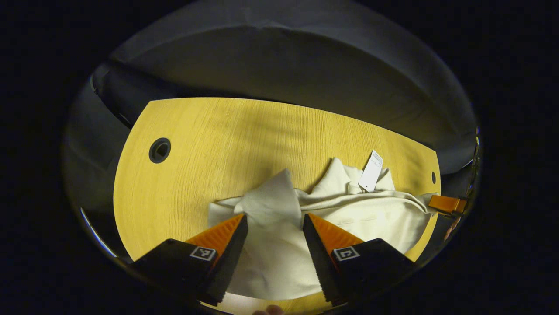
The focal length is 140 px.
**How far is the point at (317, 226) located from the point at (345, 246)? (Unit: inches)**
My estimate is 1.5 in.

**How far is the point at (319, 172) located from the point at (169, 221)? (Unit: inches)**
My estimate is 11.5 in.

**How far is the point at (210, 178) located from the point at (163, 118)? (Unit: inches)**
My estimate is 8.1 in.

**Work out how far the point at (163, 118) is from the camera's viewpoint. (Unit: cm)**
I'd estimate 21.9 cm.

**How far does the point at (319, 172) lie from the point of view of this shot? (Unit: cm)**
That's 22.8 cm.

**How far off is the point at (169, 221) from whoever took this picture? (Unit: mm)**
Maybe 173 mm.

